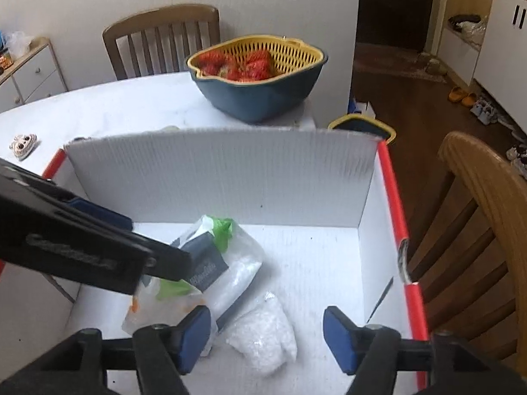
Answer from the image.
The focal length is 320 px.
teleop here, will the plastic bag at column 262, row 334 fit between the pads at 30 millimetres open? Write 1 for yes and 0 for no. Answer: 0
